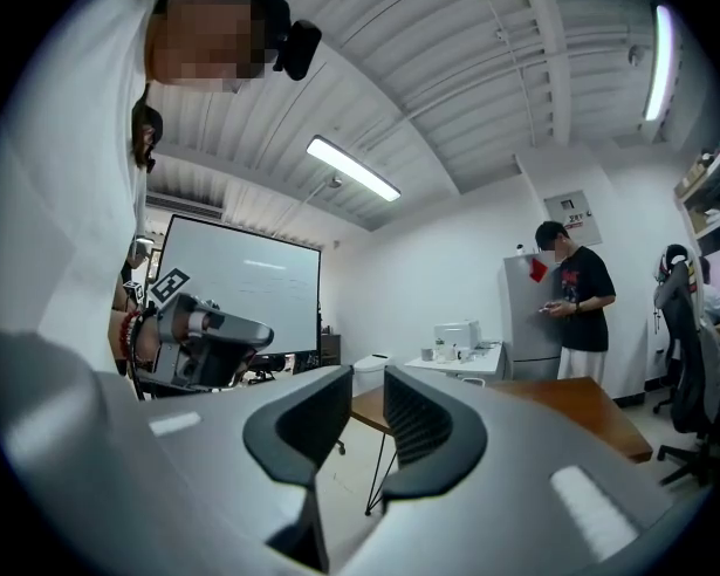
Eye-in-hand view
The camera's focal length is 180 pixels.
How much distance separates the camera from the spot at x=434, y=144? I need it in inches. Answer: 62.8
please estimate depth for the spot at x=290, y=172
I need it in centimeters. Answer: 206.3
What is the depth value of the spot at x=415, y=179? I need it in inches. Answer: 85.8
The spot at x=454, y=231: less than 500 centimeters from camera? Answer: yes
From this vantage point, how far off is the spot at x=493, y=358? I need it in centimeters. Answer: 101.2
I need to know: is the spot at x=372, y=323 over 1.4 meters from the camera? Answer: yes
